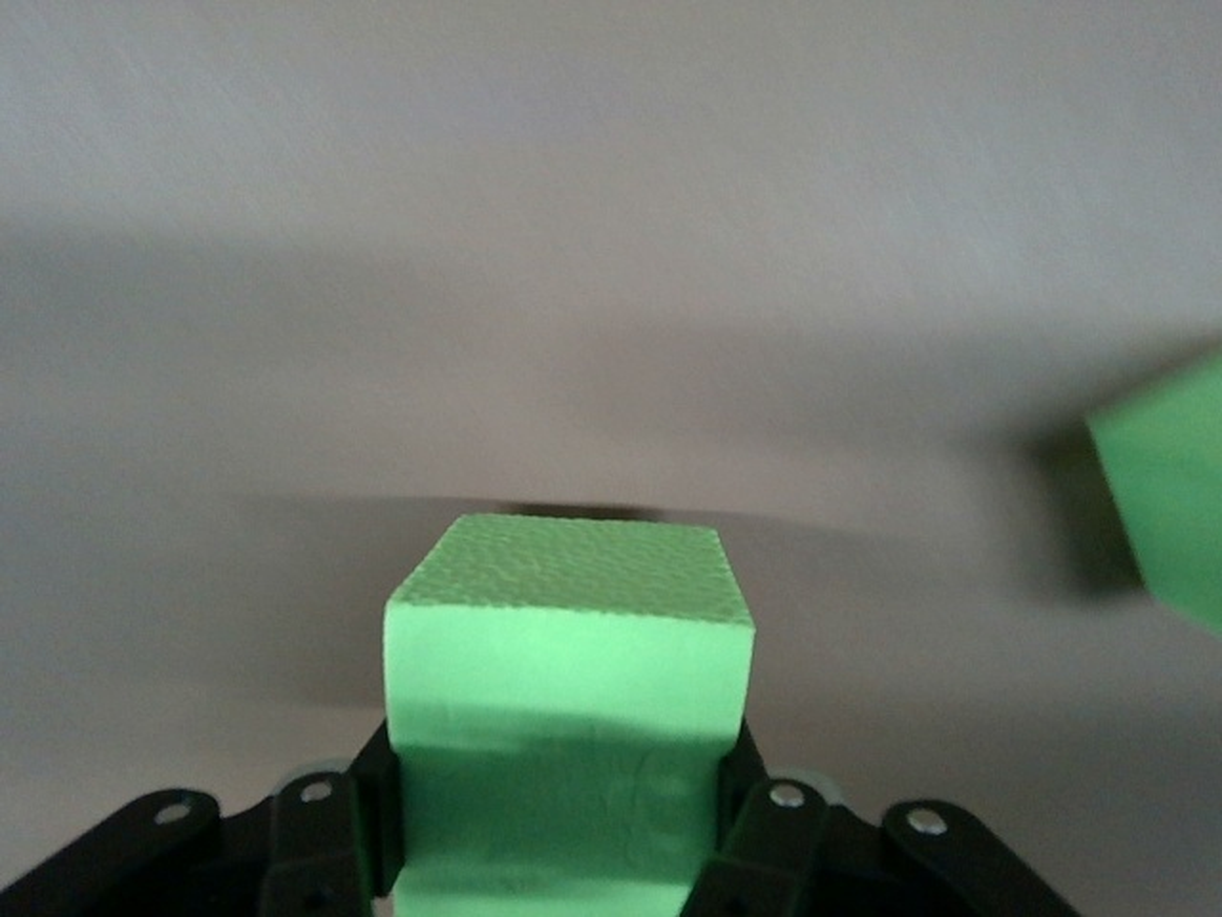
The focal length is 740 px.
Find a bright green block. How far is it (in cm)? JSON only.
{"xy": [569, 654], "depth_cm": 12.1}
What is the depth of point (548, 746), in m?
0.12
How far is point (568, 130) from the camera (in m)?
0.17
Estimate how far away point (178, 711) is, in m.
0.20
